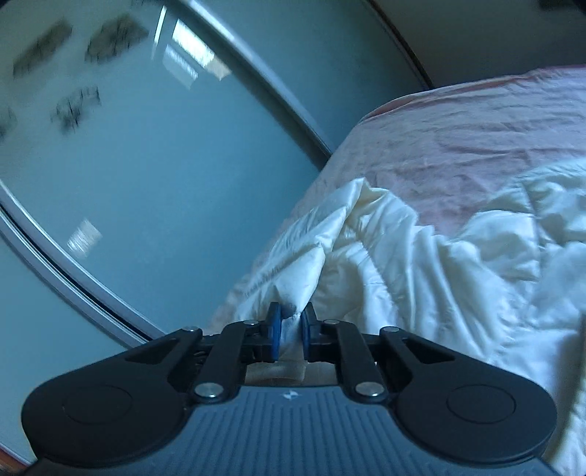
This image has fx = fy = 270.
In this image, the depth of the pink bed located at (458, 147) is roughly 25.6 cm.
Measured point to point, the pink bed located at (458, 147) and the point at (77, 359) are 82.2 cm apart.
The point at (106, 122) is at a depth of 49.0 cm.
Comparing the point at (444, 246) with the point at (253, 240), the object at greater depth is the point at (253, 240).
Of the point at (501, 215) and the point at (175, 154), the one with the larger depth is the point at (175, 154).
